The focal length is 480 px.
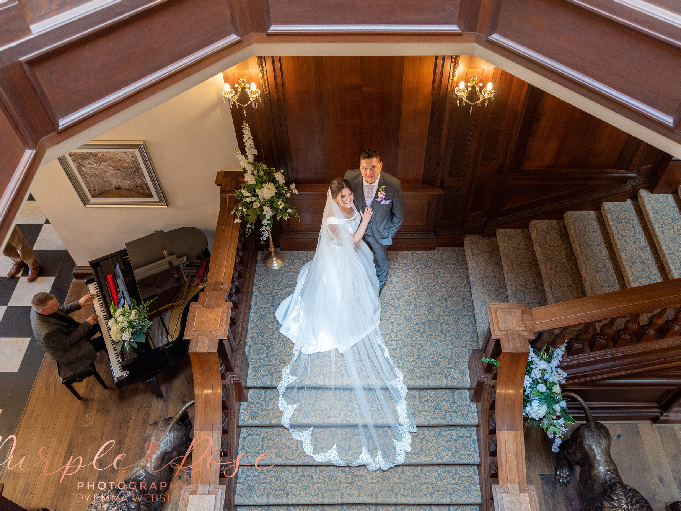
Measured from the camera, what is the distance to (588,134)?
4.89 metres

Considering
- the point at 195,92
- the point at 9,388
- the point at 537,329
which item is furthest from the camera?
the point at 9,388

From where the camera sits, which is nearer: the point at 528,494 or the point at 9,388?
the point at 528,494

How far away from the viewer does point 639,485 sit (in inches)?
191

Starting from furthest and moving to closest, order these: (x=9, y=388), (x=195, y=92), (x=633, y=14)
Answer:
1. (x=9, y=388)
2. (x=195, y=92)
3. (x=633, y=14)

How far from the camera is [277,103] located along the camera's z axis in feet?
15.2

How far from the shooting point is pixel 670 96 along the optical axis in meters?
2.48

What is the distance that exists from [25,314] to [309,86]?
501 cm

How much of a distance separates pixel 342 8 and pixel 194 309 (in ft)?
8.78

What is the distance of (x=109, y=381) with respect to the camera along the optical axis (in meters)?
5.89

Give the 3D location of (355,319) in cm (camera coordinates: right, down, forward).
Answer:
(16, 63, 474)

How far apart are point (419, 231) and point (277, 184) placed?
1.82 m

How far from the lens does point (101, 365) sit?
6.02 meters

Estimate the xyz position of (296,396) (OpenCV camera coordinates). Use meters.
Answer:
(-0.42, 1.37, 4.67)

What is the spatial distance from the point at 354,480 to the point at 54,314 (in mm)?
3506

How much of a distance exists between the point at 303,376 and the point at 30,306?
4.28 metres

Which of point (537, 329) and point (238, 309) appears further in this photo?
point (238, 309)

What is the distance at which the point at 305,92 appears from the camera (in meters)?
4.56

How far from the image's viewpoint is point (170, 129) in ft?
16.2

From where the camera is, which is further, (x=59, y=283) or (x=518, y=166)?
(x=59, y=283)

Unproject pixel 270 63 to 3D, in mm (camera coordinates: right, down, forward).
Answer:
(-630, -1733, 4344)

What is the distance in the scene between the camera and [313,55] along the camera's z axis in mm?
3767

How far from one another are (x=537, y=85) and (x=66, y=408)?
5898 mm
